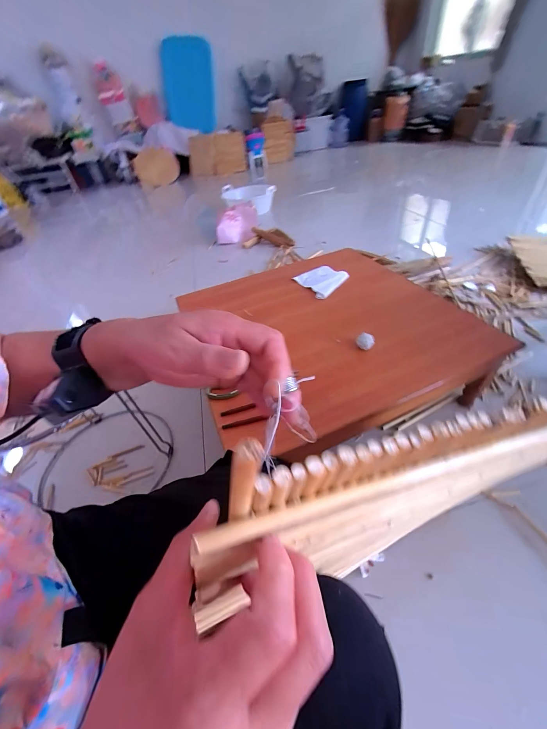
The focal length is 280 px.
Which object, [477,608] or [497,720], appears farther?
[477,608]

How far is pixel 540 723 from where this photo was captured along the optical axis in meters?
0.385

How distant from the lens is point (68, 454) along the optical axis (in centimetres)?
82.4

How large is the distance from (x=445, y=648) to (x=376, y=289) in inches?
31.53

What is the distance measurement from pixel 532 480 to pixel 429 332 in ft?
1.271

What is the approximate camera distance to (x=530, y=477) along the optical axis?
0.622 metres

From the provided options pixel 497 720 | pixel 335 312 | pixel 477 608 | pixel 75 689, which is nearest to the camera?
pixel 75 689

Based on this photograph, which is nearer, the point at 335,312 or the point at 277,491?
the point at 277,491

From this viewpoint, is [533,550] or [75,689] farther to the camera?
[533,550]

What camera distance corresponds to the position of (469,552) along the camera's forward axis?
546mm

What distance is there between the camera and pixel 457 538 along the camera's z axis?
0.564 m

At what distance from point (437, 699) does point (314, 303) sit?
0.809m

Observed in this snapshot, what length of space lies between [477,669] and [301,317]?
752 millimetres

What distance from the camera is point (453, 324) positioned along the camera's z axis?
2.263ft

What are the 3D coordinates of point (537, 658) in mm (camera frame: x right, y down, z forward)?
(406, 451, 433)

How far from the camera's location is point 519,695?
1.335 feet

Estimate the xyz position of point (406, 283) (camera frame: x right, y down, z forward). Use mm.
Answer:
(412, -250, 874)

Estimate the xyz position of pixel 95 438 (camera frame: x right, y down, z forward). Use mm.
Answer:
(-540, 227, 858)

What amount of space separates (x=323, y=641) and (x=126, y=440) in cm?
88.8

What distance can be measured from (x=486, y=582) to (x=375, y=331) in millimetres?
529

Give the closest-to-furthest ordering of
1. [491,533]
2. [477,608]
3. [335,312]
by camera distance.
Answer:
1. [477,608]
2. [491,533]
3. [335,312]

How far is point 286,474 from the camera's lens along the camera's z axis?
0.434 ft

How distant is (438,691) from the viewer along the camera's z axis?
420 millimetres
